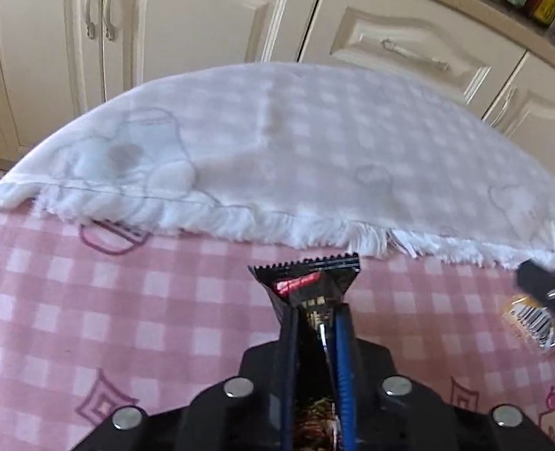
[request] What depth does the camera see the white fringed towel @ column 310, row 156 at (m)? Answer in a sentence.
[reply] The z-distance from the camera to the white fringed towel @ column 310, row 156 is 0.221 meters.
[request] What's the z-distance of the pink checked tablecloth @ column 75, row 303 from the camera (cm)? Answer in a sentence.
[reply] In this image, the depth of the pink checked tablecloth @ column 75, row 303 is roughly 13.7 centimeters.
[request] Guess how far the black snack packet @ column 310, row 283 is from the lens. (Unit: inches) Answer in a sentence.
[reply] From where the picture was taken, the black snack packet @ column 310, row 283 is about 4.7 inches away.
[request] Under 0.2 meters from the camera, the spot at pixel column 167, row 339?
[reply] Yes.
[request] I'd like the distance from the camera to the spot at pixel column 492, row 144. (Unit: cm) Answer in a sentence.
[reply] The range from the camera to the spot at pixel column 492, row 144 is 29.8 centimeters.
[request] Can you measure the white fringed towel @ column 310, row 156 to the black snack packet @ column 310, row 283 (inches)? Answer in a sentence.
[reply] From the white fringed towel @ column 310, row 156 to the black snack packet @ column 310, row 283 it is 4.7 inches.
